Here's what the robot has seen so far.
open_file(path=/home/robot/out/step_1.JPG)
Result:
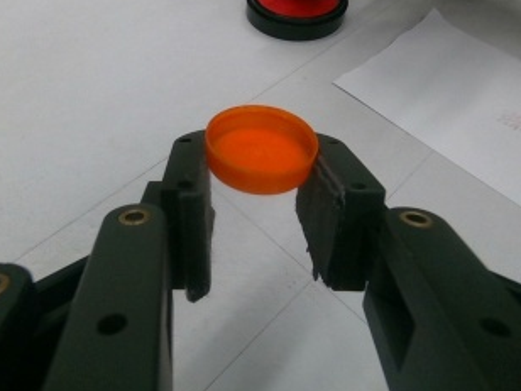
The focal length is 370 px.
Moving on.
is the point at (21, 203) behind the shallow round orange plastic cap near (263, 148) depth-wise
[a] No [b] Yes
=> [b]
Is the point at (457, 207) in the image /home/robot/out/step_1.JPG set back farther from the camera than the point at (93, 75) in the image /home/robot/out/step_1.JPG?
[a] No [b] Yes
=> [a]
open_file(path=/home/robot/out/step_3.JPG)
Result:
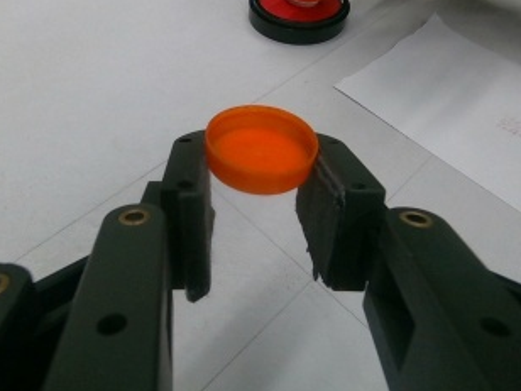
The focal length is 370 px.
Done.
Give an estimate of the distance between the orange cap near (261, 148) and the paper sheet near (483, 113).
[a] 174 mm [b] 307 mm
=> [a]
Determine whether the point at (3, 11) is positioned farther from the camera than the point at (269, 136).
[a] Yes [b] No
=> [a]
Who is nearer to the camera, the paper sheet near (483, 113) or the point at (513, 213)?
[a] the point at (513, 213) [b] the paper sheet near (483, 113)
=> [a]
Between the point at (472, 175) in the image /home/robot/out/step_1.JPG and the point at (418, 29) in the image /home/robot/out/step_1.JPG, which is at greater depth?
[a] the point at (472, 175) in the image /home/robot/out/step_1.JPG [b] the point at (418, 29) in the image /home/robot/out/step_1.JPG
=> [b]
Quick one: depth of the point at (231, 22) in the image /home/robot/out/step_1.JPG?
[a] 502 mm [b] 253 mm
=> [b]
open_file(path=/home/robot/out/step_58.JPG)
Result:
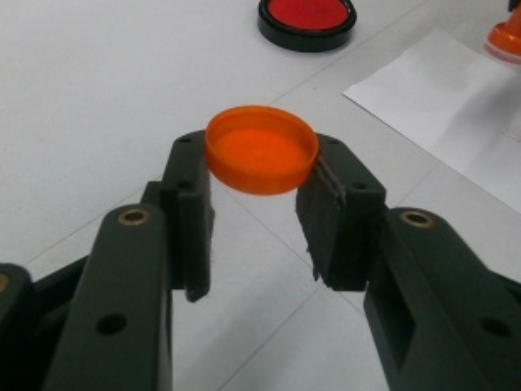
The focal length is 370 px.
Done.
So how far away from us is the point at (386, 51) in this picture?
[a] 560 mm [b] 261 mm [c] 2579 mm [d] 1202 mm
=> [b]
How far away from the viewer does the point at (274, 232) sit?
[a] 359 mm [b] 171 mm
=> [b]
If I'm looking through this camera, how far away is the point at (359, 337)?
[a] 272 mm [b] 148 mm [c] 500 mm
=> [b]
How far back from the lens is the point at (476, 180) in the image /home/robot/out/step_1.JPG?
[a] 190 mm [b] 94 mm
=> [a]
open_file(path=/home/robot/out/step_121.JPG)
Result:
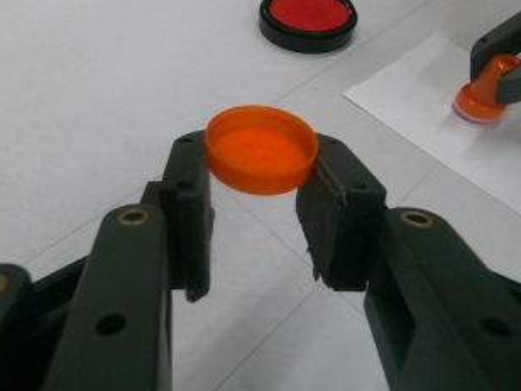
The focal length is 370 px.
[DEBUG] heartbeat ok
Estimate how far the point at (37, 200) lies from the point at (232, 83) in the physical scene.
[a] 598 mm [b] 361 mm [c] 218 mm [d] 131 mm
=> [d]
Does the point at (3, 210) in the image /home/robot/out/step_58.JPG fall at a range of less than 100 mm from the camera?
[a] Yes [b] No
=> [b]
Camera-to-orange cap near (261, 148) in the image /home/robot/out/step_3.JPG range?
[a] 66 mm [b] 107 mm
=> [b]
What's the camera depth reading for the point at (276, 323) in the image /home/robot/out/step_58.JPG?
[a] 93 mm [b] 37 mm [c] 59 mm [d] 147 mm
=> [d]
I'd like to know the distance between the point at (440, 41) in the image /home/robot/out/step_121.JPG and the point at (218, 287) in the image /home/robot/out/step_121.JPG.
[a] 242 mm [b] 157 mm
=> [a]
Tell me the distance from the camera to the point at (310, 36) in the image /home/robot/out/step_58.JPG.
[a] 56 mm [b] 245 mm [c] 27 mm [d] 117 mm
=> [b]
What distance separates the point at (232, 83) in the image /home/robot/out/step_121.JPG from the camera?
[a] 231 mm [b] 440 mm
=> [a]
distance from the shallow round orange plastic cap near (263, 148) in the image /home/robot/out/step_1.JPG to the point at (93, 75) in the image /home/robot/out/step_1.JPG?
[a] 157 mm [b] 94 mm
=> [a]
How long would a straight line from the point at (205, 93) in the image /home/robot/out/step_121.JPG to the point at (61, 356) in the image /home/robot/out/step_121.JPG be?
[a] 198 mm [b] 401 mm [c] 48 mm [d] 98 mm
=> [a]
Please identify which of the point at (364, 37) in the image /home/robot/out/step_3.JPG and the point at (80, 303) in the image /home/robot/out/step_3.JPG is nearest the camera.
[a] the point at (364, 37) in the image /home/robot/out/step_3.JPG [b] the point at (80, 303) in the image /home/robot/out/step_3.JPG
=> [b]
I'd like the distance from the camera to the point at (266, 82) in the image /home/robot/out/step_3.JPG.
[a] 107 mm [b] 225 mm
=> [b]
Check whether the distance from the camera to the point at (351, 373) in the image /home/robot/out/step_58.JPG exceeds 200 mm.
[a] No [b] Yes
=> [a]
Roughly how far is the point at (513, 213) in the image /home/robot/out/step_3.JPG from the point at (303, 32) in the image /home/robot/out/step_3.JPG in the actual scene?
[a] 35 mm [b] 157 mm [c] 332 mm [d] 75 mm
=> [b]
